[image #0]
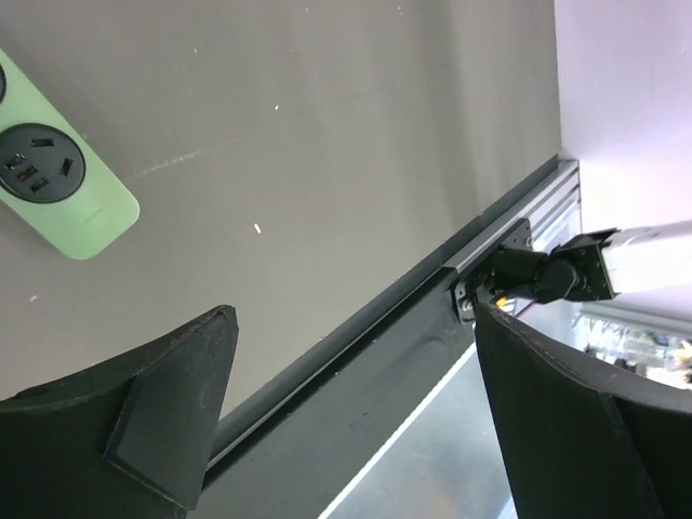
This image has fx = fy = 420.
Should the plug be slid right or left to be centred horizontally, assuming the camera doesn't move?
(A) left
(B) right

B

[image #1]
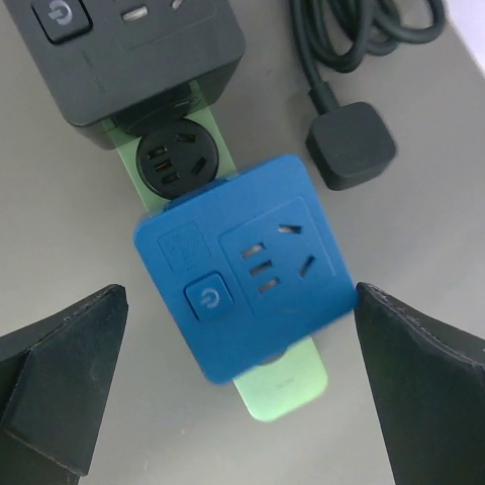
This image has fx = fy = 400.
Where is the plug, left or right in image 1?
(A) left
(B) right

B

